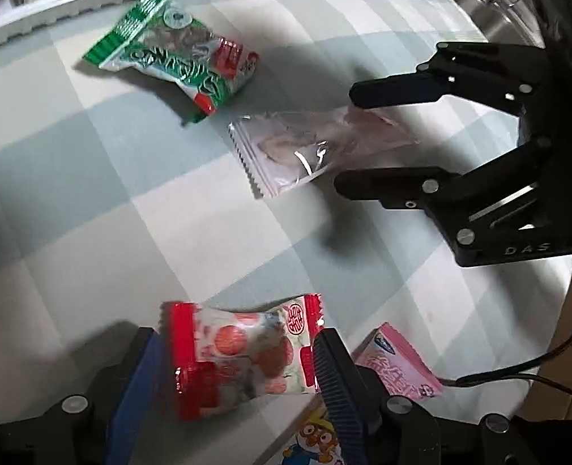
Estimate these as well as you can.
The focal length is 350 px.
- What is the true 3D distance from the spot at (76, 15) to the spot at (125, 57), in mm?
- ~64 mm
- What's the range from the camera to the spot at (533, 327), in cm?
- ~29.7 cm
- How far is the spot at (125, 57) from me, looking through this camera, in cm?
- ~15.0 cm
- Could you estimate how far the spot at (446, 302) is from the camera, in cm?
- ~23.3 cm
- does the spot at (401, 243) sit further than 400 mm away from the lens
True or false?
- False
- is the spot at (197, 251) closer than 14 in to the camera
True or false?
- True
